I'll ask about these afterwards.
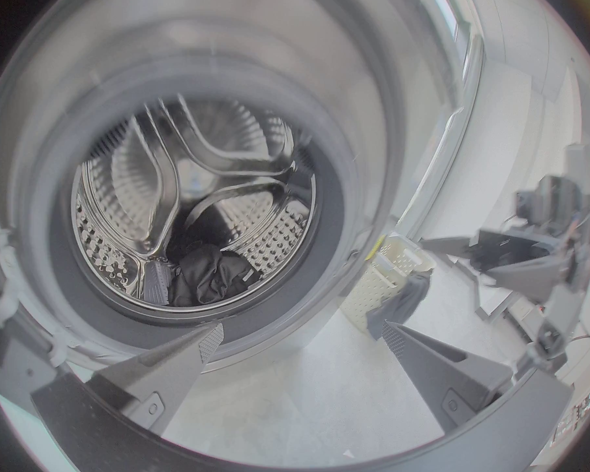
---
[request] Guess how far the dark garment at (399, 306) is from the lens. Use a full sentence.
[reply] The depth of the dark garment at (399, 306) is 47.2 centimeters.
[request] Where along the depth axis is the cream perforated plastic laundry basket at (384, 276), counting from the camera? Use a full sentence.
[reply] The cream perforated plastic laundry basket at (384, 276) has a depth from the camera of 53.4 centimeters.
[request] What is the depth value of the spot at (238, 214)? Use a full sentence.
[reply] Seen from the camera, the spot at (238, 214) lies at a depth of 44.3 centimeters.
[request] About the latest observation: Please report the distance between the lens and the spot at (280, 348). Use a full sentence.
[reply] The depth of the spot at (280, 348) is 35.5 centimeters.
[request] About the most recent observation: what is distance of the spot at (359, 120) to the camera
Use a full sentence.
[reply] The spot at (359, 120) lies at roughly 11.1 centimeters from the camera.
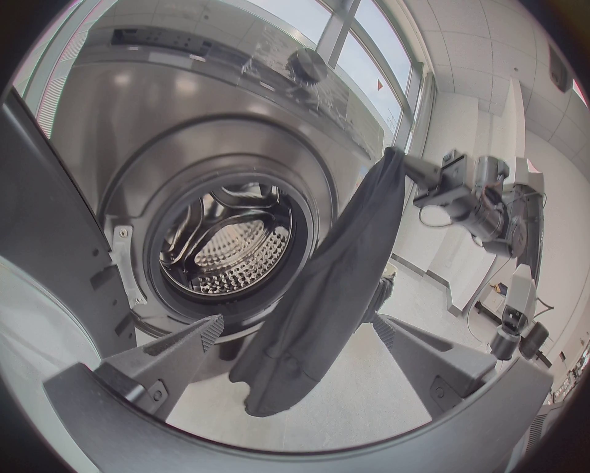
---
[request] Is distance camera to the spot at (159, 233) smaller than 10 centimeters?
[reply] no
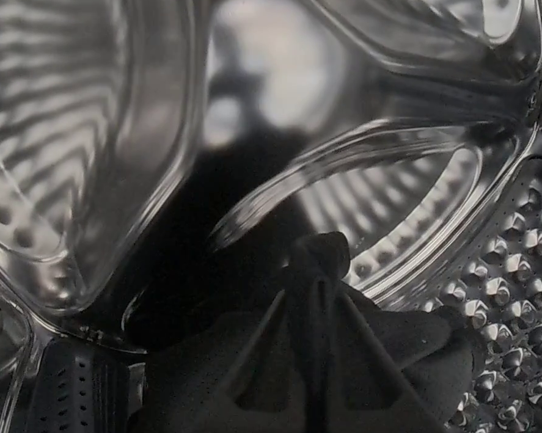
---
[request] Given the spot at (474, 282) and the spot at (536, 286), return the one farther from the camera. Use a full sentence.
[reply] For the spot at (474, 282) versus the spot at (536, 286), the deeper object is the spot at (474, 282).
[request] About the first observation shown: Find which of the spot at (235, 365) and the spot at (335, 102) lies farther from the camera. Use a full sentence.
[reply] Of the spot at (235, 365) and the spot at (335, 102), the one sitting further away is the spot at (235, 365).
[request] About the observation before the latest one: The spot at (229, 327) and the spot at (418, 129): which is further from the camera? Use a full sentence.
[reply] Ranking the spot at (229, 327) and the spot at (418, 129) by depth, the farther comes out as the spot at (418, 129).
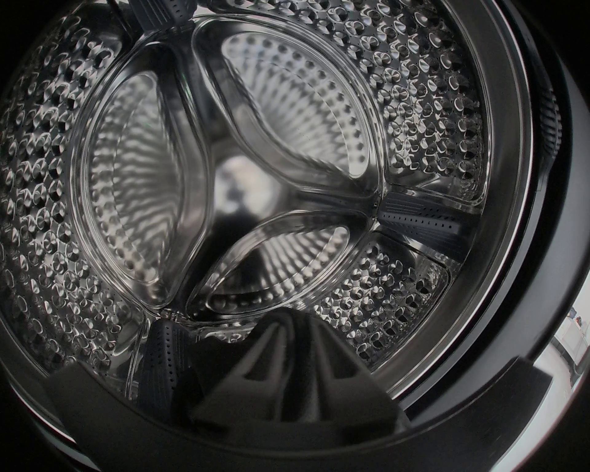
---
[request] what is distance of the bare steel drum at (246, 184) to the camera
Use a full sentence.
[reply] Measured from the camera, the bare steel drum at (246, 184) is 16.7 centimeters away.
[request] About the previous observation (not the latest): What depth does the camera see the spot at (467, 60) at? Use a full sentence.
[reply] The image puts the spot at (467, 60) at a depth of 16.6 centimeters.
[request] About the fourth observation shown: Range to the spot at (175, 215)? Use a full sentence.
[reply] The spot at (175, 215) sits 15.6 centimeters from the camera.
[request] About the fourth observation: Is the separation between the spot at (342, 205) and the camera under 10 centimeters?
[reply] no
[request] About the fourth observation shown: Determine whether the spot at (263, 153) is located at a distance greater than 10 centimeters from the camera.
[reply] yes
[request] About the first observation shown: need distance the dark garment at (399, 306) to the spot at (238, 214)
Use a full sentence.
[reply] Measured point to point, the dark garment at (399, 306) and the spot at (238, 214) are 57.3 centimeters apart.
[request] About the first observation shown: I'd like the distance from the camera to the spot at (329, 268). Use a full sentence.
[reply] Along the camera's viewing axis, the spot at (329, 268) is 23.2 centimeters out.
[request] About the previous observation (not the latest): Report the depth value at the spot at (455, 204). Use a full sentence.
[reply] The distance between the camera and the spot at (455, 204) comes out to 26.2 centimeters.
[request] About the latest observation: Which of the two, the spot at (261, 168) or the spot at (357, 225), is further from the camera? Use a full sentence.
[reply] As for the spot at (261, 168) and the spot at (357, 225), the farther away is the spot at (357, 225).
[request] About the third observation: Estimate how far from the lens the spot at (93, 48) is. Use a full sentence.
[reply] In camera coordinates, the spot at (93, 48) has a depth of 12.6 centimeters.
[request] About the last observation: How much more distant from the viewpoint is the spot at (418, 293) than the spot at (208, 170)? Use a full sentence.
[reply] Relative to the camera, the spot at (418, 293) is deeper than the spot at (208, 170) by 4.4 centimeters.
